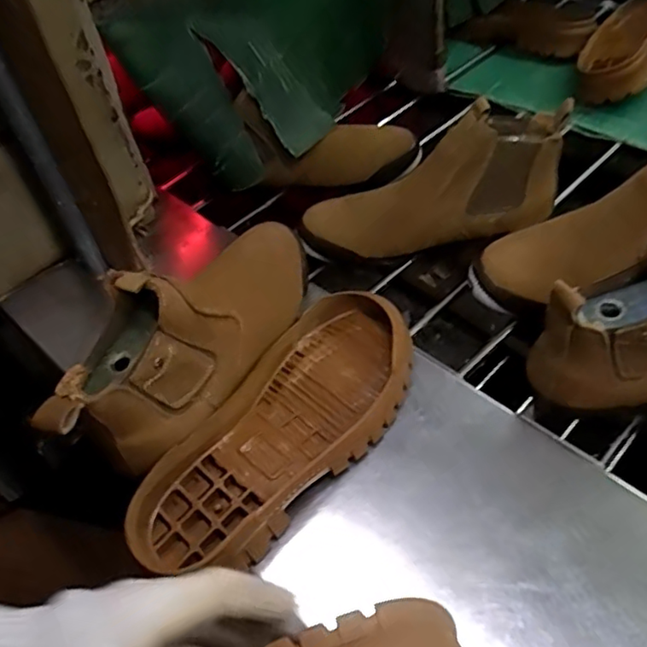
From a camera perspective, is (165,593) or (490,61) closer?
(165,593)

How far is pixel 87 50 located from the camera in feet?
1.839

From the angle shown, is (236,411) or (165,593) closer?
(165,593)

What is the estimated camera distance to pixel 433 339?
89.9 cm

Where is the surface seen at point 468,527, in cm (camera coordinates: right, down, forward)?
(10.8, 15.2, 44.6)

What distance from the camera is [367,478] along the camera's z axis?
1.576 ft

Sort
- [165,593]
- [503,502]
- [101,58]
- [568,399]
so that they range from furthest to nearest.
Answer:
[101,58] → [568,399] → [503,502] → [165,593]

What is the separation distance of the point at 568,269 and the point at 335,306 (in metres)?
0.233

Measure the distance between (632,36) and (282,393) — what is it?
2.740ft

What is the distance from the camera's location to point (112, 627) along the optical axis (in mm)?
311

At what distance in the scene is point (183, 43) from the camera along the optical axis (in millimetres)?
651

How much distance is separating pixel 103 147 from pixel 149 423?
1.085ft

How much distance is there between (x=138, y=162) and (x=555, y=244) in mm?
449

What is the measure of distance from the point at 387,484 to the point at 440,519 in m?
0.048

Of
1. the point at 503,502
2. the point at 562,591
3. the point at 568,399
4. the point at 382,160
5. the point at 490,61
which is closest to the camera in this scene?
the point at 562,591

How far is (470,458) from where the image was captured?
0.484 metres

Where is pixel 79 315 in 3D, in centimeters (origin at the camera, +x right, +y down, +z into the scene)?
(-26.2, -0.9, 64.4)

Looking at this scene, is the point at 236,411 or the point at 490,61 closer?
the point at 236,411

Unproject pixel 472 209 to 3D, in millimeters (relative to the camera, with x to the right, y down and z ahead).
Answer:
(157, -120, 631)

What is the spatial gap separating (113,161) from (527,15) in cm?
74.4

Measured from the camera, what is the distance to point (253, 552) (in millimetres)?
435

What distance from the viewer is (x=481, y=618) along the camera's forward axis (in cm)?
40.5

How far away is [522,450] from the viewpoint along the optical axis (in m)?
0.484
